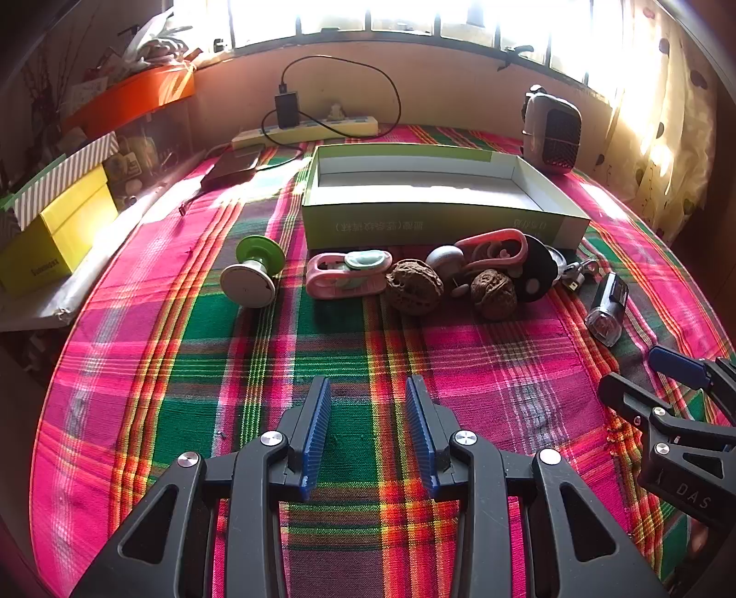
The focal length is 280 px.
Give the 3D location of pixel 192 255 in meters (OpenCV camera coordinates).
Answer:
(-0.148, -0.049, 0.203)

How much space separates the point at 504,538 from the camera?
1.58 inches

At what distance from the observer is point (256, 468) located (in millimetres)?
63

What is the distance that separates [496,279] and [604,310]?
83 millimetres

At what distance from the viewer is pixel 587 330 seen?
5.91 inches

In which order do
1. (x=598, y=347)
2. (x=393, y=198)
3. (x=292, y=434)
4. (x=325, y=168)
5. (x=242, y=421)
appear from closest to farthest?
(x=292, y=434) → (x=242, y=421) → (x=598, y=347) → (x=393, y=198) → (x=325, y=168)

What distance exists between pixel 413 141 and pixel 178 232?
0.377 metres

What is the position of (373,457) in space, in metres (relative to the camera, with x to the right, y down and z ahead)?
(0.002, 0.061, 0.108)

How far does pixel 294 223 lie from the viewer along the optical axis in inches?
8.78

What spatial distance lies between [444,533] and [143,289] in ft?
0.838

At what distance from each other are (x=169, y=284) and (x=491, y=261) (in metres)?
0.229

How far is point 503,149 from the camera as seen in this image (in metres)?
0.427

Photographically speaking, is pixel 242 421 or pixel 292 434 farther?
pixel 242 421

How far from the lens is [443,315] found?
159 mm

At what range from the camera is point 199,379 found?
131mm

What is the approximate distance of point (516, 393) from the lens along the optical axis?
0.125 metres

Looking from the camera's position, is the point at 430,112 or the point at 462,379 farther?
the point at 430,112

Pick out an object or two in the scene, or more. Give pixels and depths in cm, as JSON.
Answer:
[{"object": "pink carabiner", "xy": [495, 250], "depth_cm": 16.2}, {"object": "black bike light", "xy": [606, 308], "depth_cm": 13.6}, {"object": "charger", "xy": [287, 110], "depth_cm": 38.4}, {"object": "small grey heater", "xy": [554, 131], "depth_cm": 29.3}]
